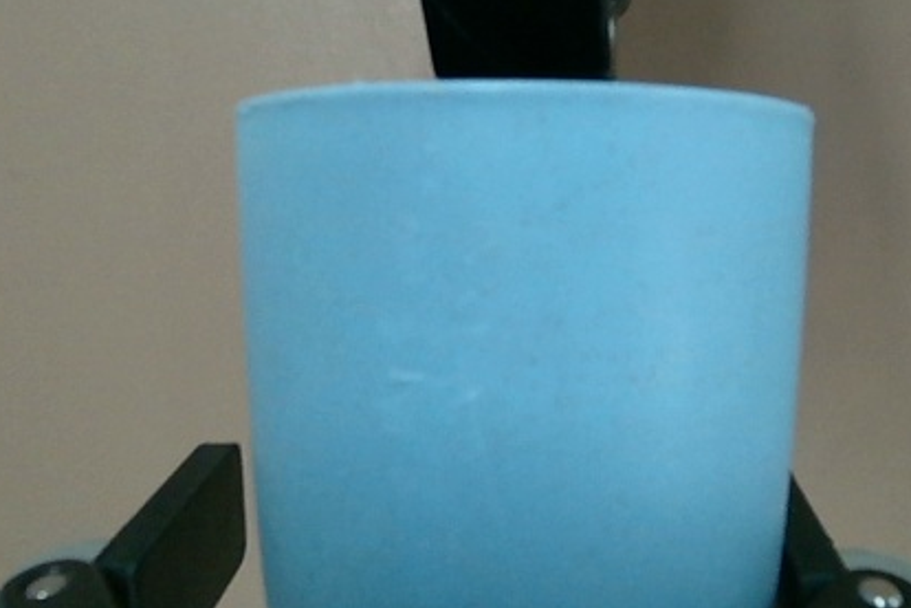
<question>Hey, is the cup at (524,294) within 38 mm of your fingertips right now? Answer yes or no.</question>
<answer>No.</answer>
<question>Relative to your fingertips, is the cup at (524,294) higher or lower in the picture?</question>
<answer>Higher.</answer>
